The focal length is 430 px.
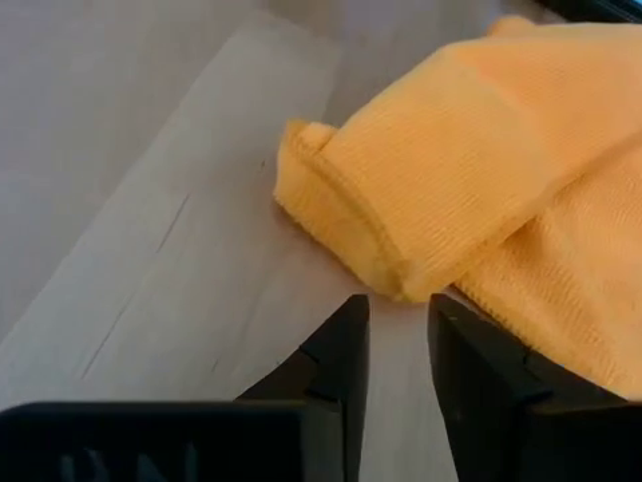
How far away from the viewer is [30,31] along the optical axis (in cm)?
14.9

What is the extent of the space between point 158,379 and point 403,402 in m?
0.063

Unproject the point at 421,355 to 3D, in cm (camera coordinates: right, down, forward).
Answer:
(3.0, 3.4, 12.7)

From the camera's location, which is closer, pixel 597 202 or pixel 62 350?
pixel 62 350

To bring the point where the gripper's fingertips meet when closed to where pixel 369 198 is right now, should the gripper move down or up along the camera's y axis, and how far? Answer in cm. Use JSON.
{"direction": "up", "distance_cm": 3.2}

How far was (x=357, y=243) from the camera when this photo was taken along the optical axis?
126 mm

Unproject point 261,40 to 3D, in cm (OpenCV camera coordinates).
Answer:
(-2.5, -8.7, 19.0)

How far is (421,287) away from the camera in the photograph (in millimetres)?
123

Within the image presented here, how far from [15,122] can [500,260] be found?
156 mm

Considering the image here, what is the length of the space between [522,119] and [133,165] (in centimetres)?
14.3

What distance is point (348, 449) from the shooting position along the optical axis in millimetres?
68

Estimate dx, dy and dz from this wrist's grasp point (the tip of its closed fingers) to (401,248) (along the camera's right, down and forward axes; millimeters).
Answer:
(4, -18, 12)

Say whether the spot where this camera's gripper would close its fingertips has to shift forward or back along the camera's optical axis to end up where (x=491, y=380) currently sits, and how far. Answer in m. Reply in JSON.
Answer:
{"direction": "back", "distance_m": 0.045}

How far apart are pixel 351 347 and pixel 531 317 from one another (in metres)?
0.092

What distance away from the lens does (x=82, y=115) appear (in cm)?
13.7

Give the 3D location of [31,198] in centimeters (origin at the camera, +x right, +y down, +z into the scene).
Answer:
(-7.4, -1.1, 11.6)

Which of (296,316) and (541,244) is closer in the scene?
(296,316)

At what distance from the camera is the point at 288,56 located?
0.190 meters

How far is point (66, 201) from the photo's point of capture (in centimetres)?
11.9

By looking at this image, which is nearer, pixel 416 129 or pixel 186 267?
pixel 186 267

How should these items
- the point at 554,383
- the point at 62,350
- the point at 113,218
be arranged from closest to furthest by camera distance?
the point at 554,383, the point at 62,350, the point at 113,218

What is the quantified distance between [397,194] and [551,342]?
0.234 feet

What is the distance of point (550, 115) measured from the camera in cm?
17.4

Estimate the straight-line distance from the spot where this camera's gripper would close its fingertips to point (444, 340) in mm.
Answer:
26

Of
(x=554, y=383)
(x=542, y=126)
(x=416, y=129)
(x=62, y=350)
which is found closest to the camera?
(x=554, y=383)

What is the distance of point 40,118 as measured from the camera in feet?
0.430
